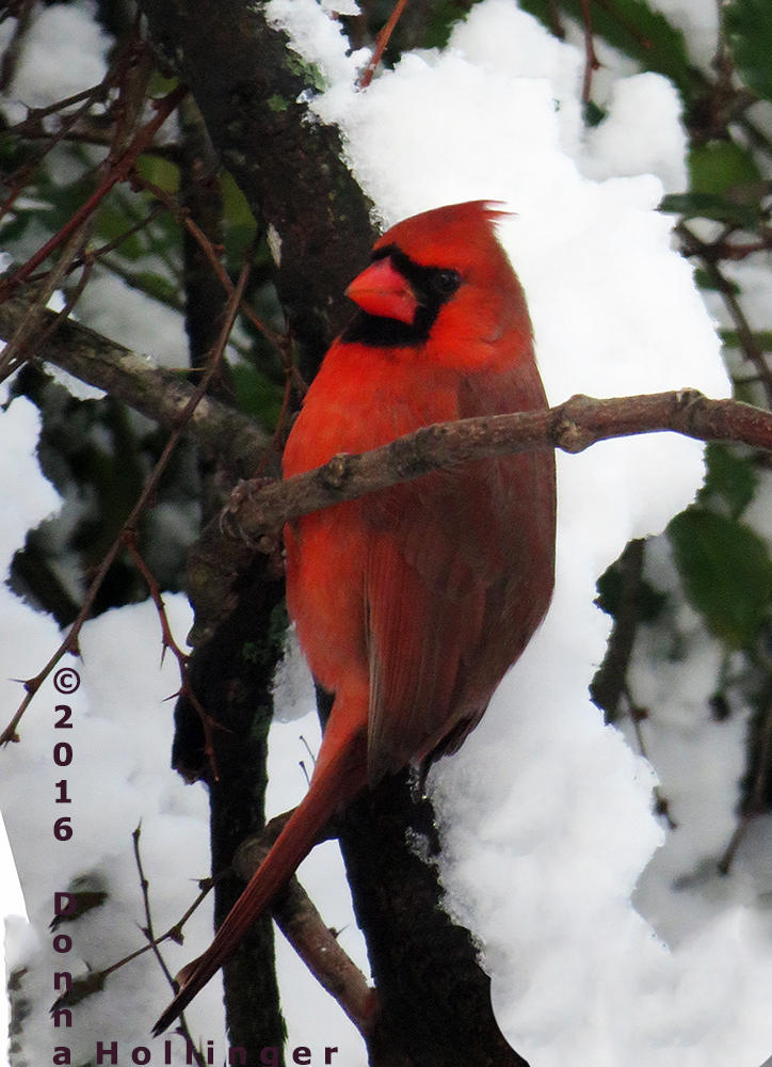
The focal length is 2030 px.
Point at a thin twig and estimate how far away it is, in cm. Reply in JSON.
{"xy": [177, 655], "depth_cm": 48.8}
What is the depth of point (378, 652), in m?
0.488
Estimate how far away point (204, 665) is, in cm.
53.1
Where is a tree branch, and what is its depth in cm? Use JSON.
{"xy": [309, 932], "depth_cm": 50.7}
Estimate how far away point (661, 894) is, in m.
0.560
